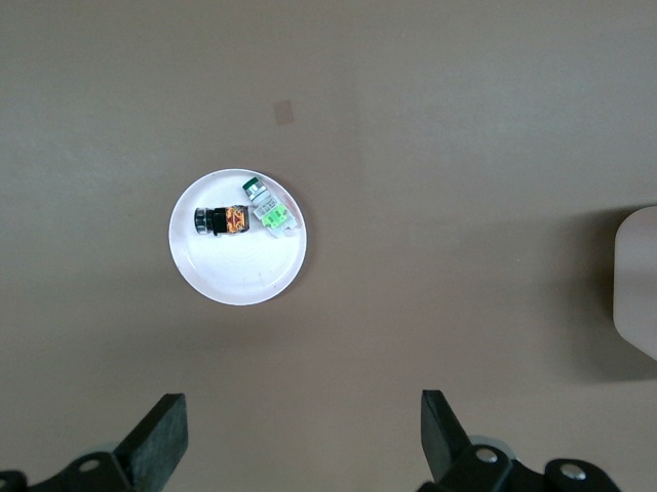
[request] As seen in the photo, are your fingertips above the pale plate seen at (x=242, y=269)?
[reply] no
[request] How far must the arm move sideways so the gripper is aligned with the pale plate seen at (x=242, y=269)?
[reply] left by 11.5 centimeters
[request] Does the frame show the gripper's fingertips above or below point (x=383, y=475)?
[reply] above
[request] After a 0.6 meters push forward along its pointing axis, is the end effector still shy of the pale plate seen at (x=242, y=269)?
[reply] no
